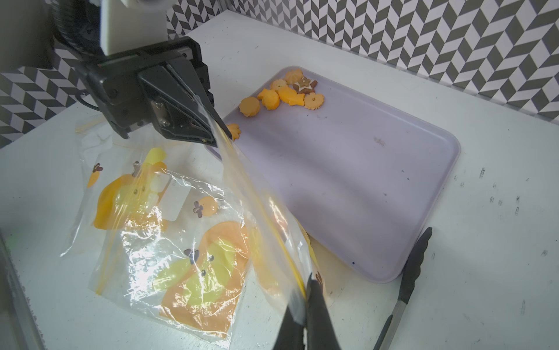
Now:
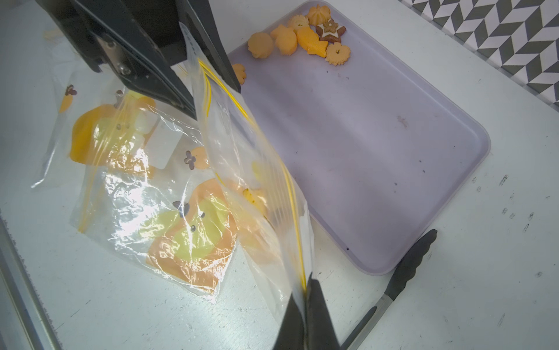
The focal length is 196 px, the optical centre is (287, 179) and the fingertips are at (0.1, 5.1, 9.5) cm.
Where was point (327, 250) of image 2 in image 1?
[335, 269]
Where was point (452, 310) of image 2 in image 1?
[468, 304]
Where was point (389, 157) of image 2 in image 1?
[375, 172]
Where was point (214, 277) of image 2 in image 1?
[226, 320]
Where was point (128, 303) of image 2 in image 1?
out of view
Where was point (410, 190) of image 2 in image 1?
[400, 197]
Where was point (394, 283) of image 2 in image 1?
[403, 286]
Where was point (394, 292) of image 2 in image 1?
[406, 294]
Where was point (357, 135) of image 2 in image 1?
[342, 160]
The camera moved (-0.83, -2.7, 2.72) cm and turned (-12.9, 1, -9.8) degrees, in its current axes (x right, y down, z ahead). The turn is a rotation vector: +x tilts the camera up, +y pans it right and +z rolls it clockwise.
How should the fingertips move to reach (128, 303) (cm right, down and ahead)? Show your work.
Match in image 1: out of view, so can't triangulate
Estimated depth ≈ 23.1 cm
Right of the camera ≈ -18.8 cm
Down from the camera ≈ 13.6 cm
Offset = (right, down, depth) - fingertips = (-18.8, 13.6, 23.1) - (0.1, 5.1, 9.5) = (-18.9, 8.5, 13.6) cm
Between the fingers? no
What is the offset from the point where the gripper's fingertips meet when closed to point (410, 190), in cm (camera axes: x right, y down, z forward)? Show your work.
Match in image 1: (400, 197)
Lens distortion: small
With the camera's turn undone = (400, 197) rotated by (12.9, -1, 9.8) degrees = (394, 171)
Shift in y = 171 - 190 = -19 px
Pixels from centre = 171 - 179 = -8 px
Depth = (focal length · move down - pixels from centre · move ahead) / shift = (196 · (-2.7) - (-8) · 2.72) / (-19) = (-529.2 - (-21.76)) / (-19) = -507.44 / (-19) = 26.7 cm
Right of the camera ≈ 16.8 cm
Down from the camera ≈ 1.3 cm
Offset = (right, down, depth) - fingertips = (16.8, 1.3, 26.7) - (0.1, 5.1, 9.5) = (16.7, -3.8, 17.2) cm
Between the fingers? no
